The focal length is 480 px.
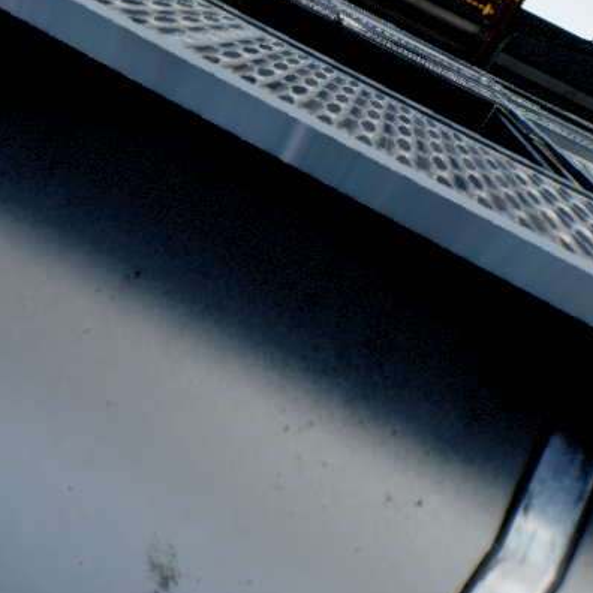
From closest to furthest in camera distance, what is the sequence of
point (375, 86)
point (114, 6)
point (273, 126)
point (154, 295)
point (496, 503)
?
point (273, 126)
point (114, 6)
point (154, 295)
point (496, 503)
point (375, 86)

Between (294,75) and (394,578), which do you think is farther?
(394,578)

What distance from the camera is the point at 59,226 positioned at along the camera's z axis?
3.07 ft

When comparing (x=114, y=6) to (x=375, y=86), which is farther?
(x=375, y=86)

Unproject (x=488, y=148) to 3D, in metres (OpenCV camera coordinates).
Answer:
(0.43, -0.34, 1.13)

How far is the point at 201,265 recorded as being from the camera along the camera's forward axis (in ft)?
3.18

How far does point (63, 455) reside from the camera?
99 cm

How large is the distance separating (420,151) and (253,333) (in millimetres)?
461

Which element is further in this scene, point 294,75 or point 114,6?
point 294,75

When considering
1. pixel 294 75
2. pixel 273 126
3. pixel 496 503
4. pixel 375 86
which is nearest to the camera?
pixel 273 126

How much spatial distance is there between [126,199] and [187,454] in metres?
0.54

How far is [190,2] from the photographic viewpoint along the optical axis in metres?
0.98

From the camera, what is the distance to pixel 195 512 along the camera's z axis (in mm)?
1013

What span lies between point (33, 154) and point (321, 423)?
81cm

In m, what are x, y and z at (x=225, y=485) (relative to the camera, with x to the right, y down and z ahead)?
(-0.15, 0.38, 1.00)

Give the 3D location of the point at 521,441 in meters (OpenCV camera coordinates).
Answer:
(0.43, 0.27, 1.03)

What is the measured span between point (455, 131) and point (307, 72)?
0.40 metres

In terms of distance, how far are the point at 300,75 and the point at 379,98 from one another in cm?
25

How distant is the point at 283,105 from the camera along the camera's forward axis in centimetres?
61

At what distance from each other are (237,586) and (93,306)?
645 millimetres

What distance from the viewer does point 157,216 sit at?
0.96 m

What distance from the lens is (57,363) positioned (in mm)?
959

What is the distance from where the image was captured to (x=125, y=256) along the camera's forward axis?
0.95 metres
